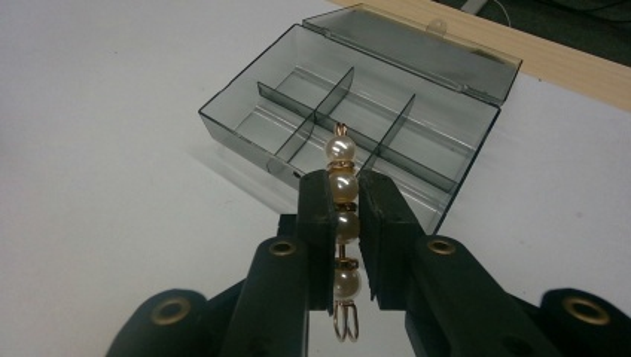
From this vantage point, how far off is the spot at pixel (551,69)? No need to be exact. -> 34 cm
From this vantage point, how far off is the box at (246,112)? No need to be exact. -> 28 cm
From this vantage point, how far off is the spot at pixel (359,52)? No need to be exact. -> 27 cm
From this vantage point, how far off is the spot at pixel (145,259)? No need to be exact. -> 23 cm
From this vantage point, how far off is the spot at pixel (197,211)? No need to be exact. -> 24 cm
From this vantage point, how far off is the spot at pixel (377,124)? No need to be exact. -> 28 cm
